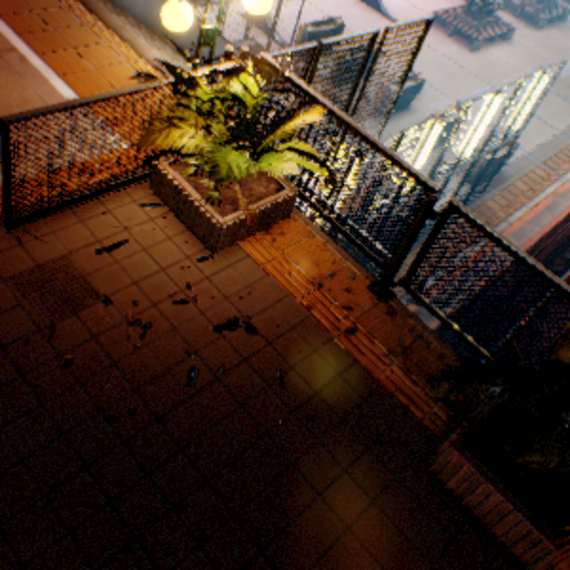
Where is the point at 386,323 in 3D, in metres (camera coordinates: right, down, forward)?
(0.96, 0.33, 5.84)

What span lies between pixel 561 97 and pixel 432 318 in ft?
53.1

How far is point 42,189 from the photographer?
5230 millimetres

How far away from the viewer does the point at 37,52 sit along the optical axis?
7.17m

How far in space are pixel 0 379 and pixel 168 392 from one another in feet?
3.92

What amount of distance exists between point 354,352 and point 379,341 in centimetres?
31

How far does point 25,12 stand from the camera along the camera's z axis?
7675 mm

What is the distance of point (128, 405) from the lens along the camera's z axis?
466cm

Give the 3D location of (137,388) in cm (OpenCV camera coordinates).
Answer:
(-112, 75, 477)

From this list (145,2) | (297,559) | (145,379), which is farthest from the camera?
(145,2)

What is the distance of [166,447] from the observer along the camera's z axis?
4.55 meters

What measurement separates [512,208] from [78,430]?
56.3 feet

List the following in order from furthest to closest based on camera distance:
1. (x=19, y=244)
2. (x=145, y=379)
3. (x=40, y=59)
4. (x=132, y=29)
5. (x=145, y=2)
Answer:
1. (x=145, y=2)
2. (x=132, y=29)
3. (x=40, y=59)
4. (x=19, y=244)
5. (x=145, y=379)

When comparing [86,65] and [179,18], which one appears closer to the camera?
[179,18]

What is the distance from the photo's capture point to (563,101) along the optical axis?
25.3 m

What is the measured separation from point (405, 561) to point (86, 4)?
7.88 meters

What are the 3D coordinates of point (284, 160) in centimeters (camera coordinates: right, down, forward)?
(-1, -115, 539)

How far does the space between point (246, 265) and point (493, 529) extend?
9.73ft

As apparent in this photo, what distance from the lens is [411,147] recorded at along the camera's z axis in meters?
19.7

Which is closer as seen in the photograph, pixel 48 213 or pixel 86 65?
pixel 48 213

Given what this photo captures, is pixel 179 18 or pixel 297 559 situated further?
pixel 179 18

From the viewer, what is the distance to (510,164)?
20.7 m

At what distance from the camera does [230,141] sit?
5.19 meters
